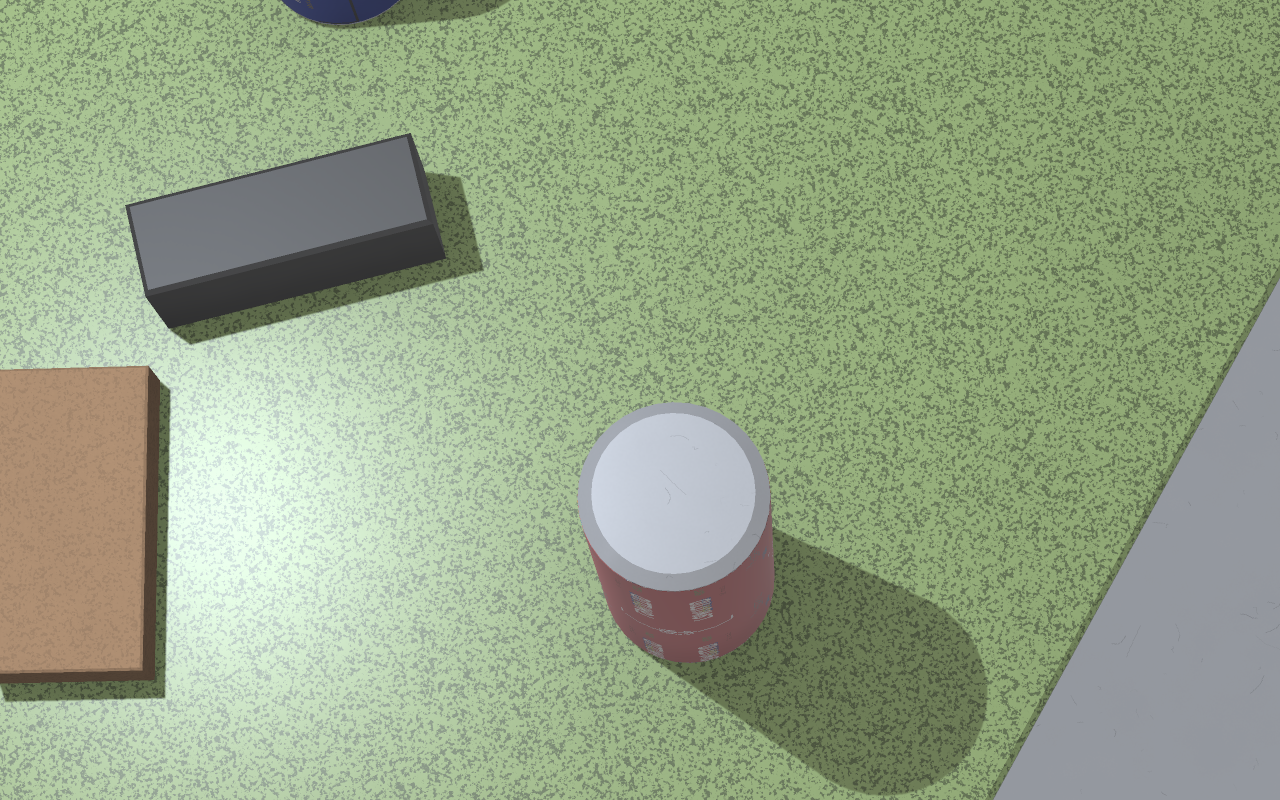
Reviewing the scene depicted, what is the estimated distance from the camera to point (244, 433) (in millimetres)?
1065

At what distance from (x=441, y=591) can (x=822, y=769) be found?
131 millimetres

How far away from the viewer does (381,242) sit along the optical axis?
3.415ft

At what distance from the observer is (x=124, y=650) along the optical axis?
1029 mm

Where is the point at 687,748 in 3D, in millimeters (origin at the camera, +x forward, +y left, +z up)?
(1035, -15, -108)

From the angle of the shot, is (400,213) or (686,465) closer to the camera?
(686,465)

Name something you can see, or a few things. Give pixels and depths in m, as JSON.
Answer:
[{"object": "can", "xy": [680, 530], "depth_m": 0.915}]

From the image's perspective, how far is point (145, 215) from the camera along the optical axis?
103.9 cm

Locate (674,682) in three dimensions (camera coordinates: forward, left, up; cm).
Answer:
(104.0, -1.1, -8.8)

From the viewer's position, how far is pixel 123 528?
3.405 feet

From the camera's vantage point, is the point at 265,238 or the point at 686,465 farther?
the point at 265,238

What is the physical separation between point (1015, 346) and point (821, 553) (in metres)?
0.09

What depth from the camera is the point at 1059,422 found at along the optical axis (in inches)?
41.47

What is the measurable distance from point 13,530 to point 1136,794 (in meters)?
0.77

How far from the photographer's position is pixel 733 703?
1.04 meters

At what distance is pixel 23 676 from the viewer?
103.6 cm

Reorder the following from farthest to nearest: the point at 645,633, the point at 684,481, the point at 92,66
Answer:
1. the point at 92,66
2. the point at 645,633
3. the point at 684,481

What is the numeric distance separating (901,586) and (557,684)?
11.1 cm
